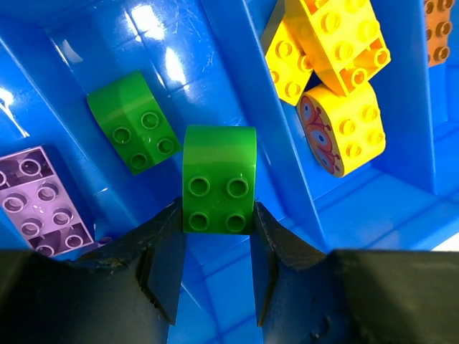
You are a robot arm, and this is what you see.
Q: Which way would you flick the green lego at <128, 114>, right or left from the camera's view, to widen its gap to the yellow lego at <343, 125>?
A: left
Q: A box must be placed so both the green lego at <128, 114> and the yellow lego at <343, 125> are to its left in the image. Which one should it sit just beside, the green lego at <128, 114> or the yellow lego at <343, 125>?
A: the yellow lego
